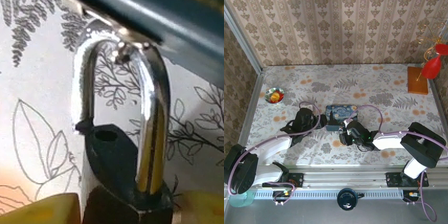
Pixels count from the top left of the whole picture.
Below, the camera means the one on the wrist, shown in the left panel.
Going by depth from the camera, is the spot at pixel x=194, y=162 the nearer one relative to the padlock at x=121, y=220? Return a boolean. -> false
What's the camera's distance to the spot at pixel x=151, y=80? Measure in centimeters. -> 7.1
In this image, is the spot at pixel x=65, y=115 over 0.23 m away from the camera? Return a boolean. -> false
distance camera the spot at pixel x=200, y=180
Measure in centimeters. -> 10.5
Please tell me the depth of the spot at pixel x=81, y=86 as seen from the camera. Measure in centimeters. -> 9.4
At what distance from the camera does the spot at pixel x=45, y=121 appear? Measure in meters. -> 0.123
